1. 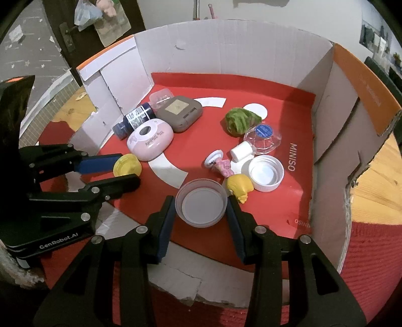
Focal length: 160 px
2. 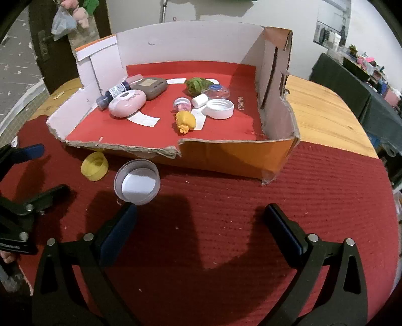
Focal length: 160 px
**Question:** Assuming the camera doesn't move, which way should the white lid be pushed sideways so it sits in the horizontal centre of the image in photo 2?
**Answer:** right

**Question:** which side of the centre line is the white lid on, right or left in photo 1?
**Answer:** right

